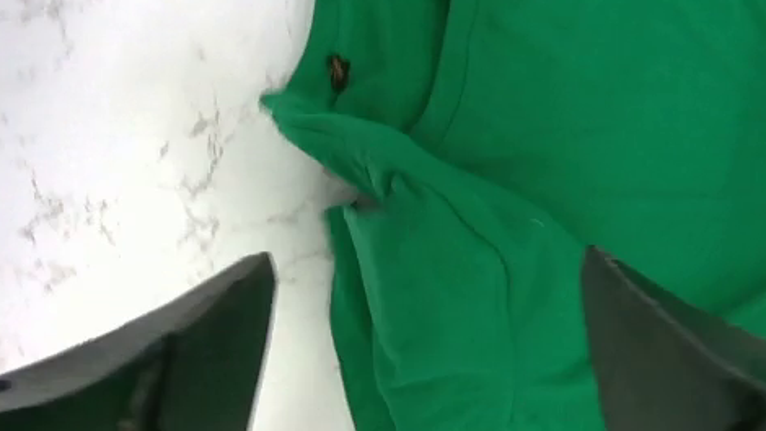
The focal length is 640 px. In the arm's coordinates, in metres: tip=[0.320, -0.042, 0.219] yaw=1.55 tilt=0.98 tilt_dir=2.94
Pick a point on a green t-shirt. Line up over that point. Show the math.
Green t-shirt: at (569, 51)
Where the gripper would land: (326, 250)
Error right in the image ≈ 0.148 m
Error up in the image ≈ 0.121 m
Image right, in the arm's axes = (cos(yaw), sin(yaw)) = (cos(1.55), sin(1.55)) = (0.021, 1.000)
Image up, in the arm's axes = (-sin(yaw), cos(yaw)) = (-1.000, 0.021)
Move = error right × image right + error up × image up = 0.148 × (0.021, 1.000) + 0.121 × (-1.000, 0.021) = (-0.118, 0.151) m
Target = tip + move = (0.320, -0.042) + (-0.118, 0.151) = (0.202, 0.109) m
Length of the move = √((-0.118)² + 0.151²) = 0.192 m
Lined up to begin with (within 0.02 m)? 0.192 ≥ 0.02, so no
